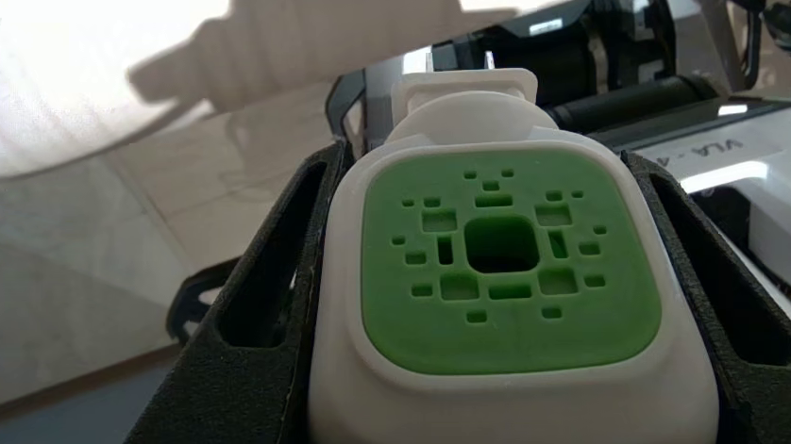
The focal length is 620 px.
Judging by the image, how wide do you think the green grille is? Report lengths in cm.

3.6cm

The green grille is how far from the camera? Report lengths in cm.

7.5cm

